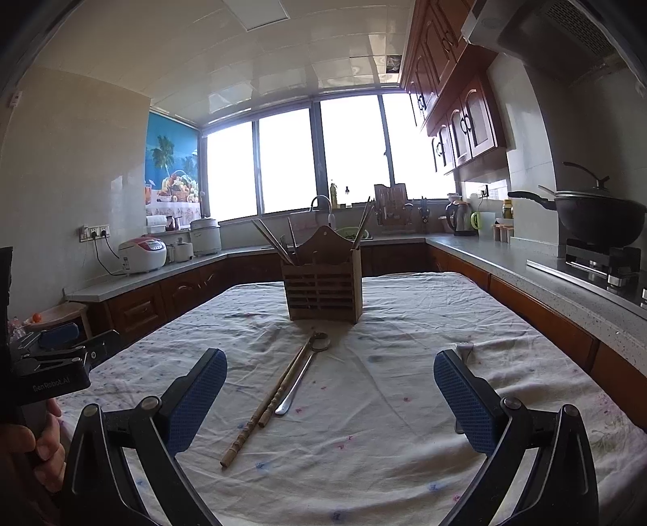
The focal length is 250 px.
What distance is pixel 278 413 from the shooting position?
0.236 m

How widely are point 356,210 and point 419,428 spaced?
79.95 inches

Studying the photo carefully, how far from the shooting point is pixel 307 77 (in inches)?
66.96

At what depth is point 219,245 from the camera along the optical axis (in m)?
1.959

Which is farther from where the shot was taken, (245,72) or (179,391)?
(245,72)

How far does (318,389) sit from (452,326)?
258 millimetres

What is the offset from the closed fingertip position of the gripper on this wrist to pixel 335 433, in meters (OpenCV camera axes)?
(0.005, 0.111, 0.074)

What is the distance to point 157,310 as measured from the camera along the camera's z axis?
108.1 centimetres

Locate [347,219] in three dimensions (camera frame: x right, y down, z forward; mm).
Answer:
(164, -499, 2096)

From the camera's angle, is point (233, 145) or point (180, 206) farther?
point (233, 145)

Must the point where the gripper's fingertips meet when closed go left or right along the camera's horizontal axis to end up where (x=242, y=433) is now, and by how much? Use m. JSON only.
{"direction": "left", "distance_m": 0.085}

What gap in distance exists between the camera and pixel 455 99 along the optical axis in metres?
1.082

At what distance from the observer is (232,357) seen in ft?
1.176

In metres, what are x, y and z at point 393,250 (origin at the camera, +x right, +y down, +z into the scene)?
(0.415, -0.175, 1.567)

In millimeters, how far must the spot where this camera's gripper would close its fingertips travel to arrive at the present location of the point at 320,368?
214

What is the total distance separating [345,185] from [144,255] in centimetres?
180.0

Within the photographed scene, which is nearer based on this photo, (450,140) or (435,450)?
(435,450)

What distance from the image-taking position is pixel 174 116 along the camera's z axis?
1.789 metres

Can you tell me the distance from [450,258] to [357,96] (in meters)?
2.030

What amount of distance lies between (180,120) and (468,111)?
103.54 inches

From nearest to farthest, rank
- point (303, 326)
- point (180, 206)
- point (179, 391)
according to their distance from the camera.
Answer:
point (179, 391) < point (303, 326) < point (180, 206)

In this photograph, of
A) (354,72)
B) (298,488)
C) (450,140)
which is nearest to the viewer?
(298,488)

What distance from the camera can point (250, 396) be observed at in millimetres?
267

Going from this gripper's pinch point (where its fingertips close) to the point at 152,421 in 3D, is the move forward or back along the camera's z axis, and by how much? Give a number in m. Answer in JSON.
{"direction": "back", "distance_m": 0.077}

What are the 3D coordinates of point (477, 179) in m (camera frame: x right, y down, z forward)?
(1.204, -0.794, 1.648)

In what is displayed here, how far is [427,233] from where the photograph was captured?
6.050ft

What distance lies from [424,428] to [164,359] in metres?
0.413
